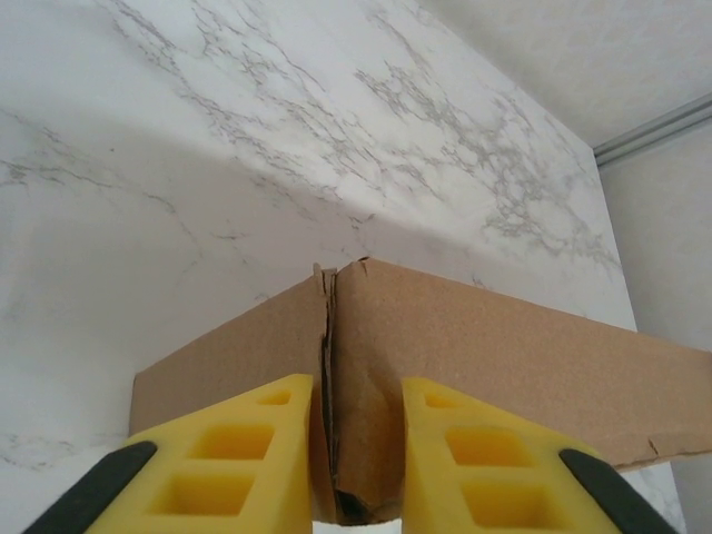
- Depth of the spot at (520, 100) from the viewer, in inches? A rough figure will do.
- Roughly 25 in from the viewpoint.
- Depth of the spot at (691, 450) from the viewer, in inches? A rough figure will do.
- Roughly 8 in from the viewpoint.
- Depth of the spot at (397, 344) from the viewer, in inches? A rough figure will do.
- Roughly 4 in from the viewpoint.
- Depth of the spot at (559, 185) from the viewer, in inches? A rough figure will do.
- Roughly 25 in from the viewpoint.
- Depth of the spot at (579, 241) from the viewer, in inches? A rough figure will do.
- Roughly 24 in from the viewpoint.
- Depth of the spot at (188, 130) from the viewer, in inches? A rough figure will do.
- Roughly 10 in from the viewpoint.
